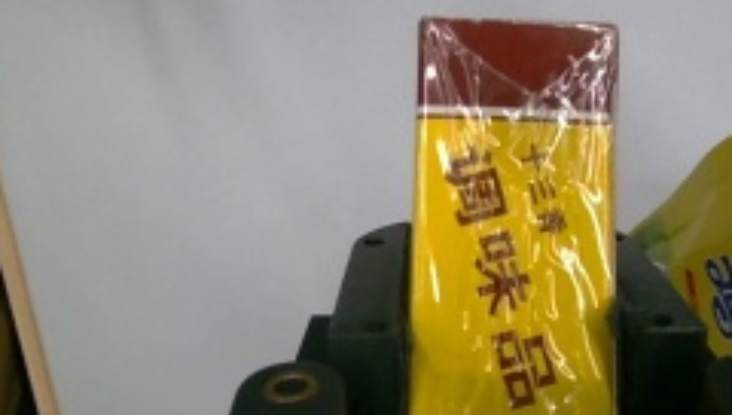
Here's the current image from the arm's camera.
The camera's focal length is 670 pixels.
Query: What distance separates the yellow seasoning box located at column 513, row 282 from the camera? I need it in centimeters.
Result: Approx. 8.1cm
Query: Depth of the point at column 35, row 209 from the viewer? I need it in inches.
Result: Approx. 12.9in
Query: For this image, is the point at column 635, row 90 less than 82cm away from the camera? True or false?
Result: True
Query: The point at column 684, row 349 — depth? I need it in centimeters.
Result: Approx. 7.1cm
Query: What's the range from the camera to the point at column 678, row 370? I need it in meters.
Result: Approx. 0.071m
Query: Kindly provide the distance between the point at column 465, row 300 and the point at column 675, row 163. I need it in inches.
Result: Approx. 11.6in
